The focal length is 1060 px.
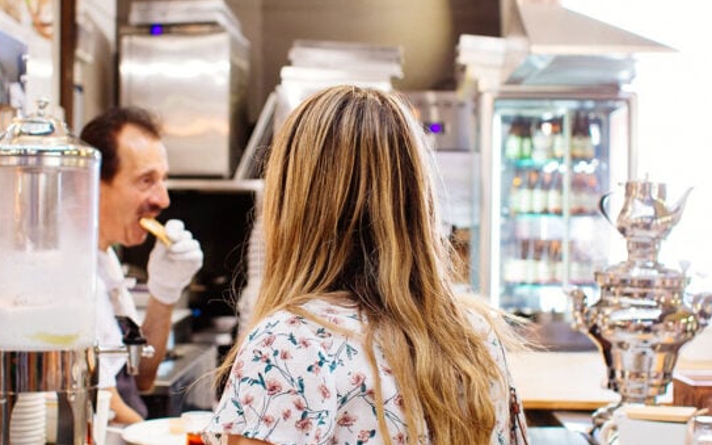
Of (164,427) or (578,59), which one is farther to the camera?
(578,59)

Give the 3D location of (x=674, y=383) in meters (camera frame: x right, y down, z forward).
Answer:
(0.81, 0.41, 2.72)

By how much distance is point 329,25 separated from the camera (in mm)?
7426

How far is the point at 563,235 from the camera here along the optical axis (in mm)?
6609

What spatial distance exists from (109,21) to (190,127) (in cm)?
103

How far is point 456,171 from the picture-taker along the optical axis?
257 inches

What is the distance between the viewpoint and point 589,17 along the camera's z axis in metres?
5.47

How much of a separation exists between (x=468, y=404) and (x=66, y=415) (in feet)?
3.40

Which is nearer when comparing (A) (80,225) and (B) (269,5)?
(A) (80,225)

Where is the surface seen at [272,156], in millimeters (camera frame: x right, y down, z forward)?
(-122, -95, 1544)

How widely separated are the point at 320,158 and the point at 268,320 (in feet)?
0.78

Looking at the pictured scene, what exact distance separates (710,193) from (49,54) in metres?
5.81

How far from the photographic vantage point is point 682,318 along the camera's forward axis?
8.06 ft

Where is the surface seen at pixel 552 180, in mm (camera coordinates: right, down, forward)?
(1223, -261, 6655)

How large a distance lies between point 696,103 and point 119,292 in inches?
265

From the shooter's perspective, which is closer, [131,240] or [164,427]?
[164,427]

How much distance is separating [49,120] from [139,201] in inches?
36.9

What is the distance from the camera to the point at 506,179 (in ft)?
21.7

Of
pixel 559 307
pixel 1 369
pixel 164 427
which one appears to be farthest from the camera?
pixel 559 307

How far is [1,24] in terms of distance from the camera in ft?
13.9

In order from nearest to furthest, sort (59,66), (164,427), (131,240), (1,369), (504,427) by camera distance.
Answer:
1. (504,427)
2. (1,369)
3. (164,427)
4. (131,240)
5. (59,66)

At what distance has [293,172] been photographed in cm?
150

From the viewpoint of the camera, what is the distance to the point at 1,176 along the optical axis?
218cm
